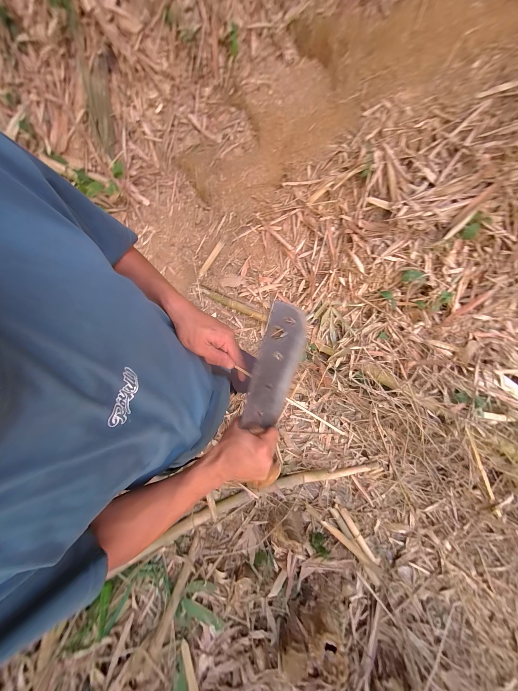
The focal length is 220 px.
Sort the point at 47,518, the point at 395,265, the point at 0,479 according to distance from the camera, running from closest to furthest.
1. the point at 0,479
2. the point at 47,518
3. the point at 395,265

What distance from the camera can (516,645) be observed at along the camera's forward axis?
4.010 feet

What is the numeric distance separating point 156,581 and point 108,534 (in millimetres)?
1382

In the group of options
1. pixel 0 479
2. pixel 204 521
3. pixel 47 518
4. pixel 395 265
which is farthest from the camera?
pixel 204 521

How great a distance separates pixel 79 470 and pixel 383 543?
5.988ft

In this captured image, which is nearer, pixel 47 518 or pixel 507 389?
pixel 47 518

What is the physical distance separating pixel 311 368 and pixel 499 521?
143.4 cm

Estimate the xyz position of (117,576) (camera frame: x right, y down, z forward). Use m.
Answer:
(-0.729, 1.192, 1.127)

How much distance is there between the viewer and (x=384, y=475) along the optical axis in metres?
1.371

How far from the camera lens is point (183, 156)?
4.010 feet

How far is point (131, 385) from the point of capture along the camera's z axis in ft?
0.729

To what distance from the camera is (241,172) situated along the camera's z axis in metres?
1.172

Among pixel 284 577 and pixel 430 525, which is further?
pixel 430 525

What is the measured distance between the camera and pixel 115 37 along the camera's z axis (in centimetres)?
101.8

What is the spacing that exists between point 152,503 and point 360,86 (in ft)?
5.299

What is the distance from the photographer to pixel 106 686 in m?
1.065

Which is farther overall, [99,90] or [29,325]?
[99,90]

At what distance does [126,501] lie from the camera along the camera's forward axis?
0.329 m

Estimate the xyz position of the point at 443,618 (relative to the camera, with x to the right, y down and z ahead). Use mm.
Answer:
(1013, 1503, 1199)

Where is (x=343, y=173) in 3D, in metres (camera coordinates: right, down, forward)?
(0.405, -0.828, 1.049)

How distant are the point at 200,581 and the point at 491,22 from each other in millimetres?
2729

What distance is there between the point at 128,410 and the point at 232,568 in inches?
56.51

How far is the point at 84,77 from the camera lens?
1113 millimetres
